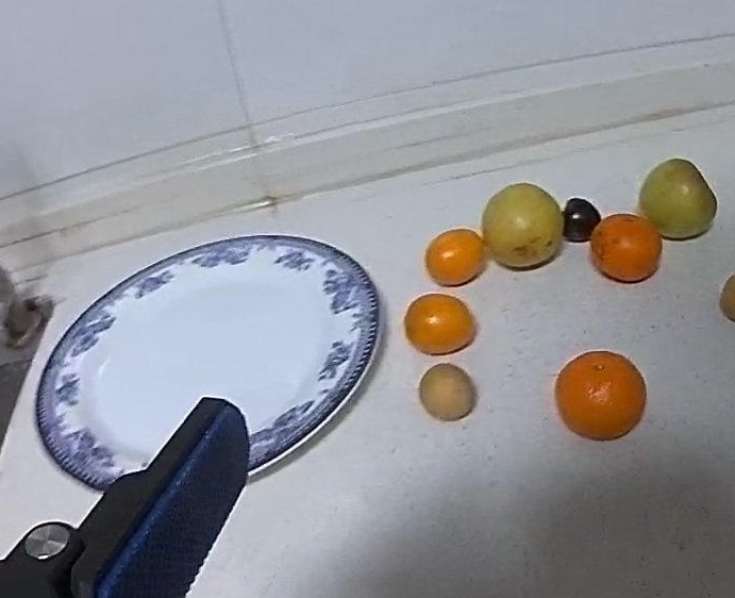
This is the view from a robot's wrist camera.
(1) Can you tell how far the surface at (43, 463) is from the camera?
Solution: Around 33.7cm
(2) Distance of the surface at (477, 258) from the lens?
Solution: Around 37.8cm
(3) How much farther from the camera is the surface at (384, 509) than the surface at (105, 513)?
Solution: Around 19.0cm
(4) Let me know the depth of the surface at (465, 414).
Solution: Around 30.6cm
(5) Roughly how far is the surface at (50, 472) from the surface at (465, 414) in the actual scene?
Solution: Around 23.3cm
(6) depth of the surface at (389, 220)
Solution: Around 46.4cm
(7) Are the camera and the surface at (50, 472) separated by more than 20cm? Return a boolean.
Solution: True
